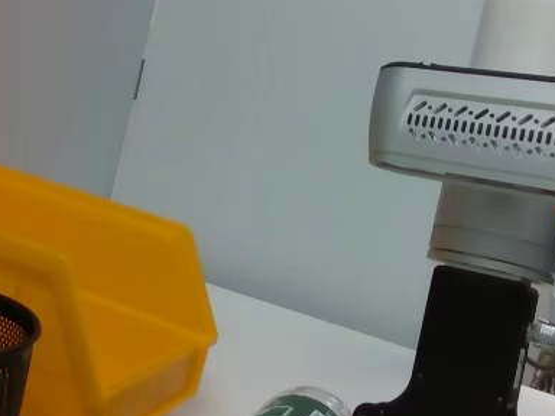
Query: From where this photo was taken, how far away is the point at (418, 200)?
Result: 864 millimeters.
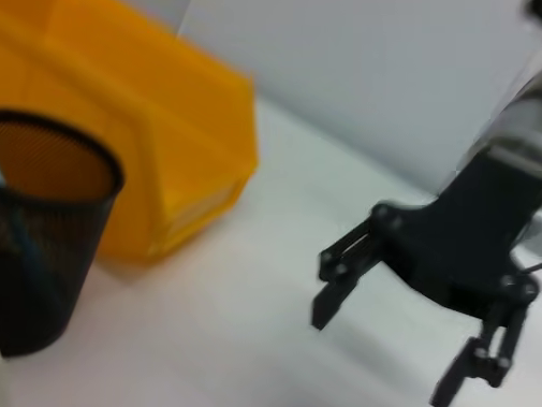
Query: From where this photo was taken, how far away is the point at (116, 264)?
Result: 446 millimeters.
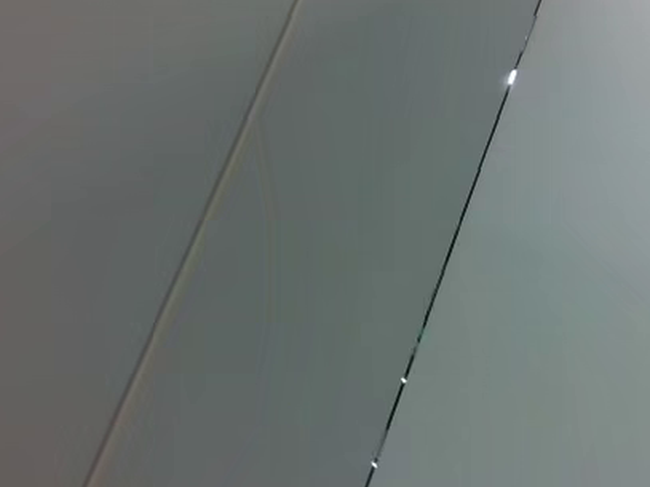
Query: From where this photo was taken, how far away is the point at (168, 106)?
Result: 495 millimeters.
